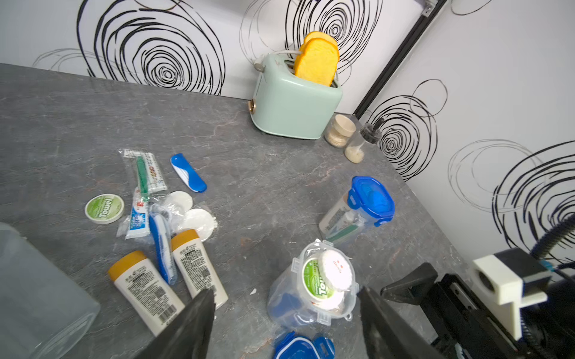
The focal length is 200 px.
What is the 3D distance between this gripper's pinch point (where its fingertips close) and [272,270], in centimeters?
28.1

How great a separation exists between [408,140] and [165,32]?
83.1 cm

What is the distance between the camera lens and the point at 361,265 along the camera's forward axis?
43.9cm

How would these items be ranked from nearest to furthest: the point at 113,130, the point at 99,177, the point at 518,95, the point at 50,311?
the point at 50,311 < the point at 99,177 < the point at 113,130 < the point at 518,95

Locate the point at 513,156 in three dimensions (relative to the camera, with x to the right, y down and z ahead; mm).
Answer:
(609, -63, 536)

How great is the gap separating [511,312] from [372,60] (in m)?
0.79

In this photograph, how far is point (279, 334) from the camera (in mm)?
306

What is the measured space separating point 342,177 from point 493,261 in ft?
1.35

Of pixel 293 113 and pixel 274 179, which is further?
pixel 293 113

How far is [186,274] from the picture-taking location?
28.9 cm

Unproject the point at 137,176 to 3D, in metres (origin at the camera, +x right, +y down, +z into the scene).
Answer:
(-0.250, -0.009, 0.339)

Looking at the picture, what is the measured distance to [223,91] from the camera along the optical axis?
25.19 inches

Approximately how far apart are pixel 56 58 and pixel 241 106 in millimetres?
408

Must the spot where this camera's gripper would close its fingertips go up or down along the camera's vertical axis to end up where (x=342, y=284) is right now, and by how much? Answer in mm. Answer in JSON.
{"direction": "down", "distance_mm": 59}

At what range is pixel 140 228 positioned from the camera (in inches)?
11.66

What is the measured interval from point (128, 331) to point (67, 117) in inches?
15.20

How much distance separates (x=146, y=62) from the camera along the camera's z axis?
507 millimetres

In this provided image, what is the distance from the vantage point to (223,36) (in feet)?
1.74

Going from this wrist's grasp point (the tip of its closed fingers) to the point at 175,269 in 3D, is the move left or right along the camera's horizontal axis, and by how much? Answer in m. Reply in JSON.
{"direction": "left", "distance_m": 0.162}

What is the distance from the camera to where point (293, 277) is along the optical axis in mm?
231

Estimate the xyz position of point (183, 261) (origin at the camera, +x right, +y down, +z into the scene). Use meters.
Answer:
(-0.150, 0.109, 0.296)

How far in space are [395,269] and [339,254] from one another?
0.30 metres

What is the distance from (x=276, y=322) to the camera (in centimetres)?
31.1

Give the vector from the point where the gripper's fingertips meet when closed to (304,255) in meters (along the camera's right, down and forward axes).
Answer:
(0.023, 0.033, 0.149)

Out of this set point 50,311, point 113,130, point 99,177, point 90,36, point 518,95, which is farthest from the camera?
point 518,95

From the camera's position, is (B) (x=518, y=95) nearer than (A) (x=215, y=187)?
No

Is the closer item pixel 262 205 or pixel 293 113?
pixel 262 205
